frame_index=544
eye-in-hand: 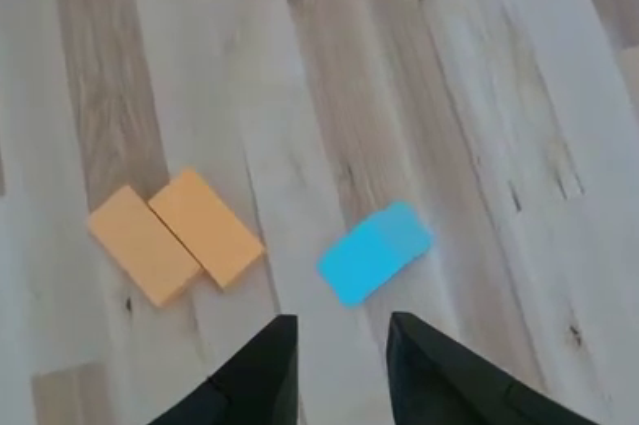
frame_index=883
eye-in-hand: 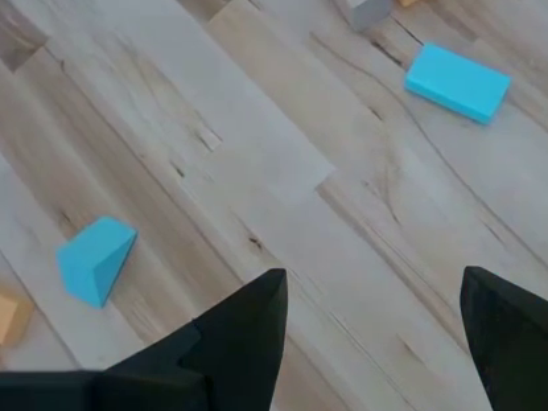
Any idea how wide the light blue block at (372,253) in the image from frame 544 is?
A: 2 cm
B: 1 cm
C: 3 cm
C: 3 cm
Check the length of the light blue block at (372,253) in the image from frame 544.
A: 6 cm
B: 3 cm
A: 6 cm
